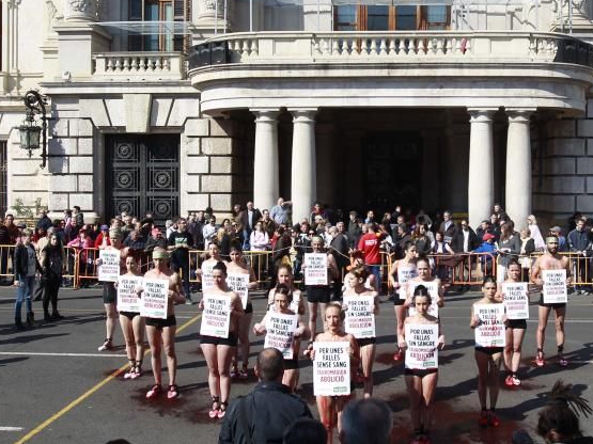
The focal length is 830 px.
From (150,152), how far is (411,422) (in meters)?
19.6

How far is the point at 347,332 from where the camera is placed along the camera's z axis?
10.6 meters

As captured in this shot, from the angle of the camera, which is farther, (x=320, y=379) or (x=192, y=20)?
(x=192, y=20)

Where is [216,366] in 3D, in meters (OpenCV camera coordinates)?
(-0.99, 1.80, 10.30)

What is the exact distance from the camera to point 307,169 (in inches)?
927

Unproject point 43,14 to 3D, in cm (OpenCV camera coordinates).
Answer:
(-899, -740, 3031)

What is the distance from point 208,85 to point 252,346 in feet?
40.3

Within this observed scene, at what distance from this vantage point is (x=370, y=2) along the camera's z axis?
2721cm

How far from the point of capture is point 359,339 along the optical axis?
1066cm

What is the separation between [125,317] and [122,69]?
16.2m

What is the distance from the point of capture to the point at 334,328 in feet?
29.2

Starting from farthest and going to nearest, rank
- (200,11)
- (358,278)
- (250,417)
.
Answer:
(200,11) > (358,278) > (250,417)

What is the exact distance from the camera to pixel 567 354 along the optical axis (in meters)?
13.4

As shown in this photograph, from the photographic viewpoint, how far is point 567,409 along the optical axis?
4811 millimetres

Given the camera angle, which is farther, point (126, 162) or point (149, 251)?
point (126, 162)

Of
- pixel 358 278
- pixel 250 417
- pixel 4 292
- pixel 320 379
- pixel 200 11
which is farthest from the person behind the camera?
pixel 200 11

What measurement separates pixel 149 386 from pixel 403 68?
14147 mm

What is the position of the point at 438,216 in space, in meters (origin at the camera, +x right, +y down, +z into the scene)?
(4.79, -0.20, 27.58)

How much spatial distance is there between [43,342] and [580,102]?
16.7 meters

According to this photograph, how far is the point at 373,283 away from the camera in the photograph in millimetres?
14430

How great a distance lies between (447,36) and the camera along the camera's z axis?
23312 mm

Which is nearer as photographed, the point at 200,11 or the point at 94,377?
the point at 94,377

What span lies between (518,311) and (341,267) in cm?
780
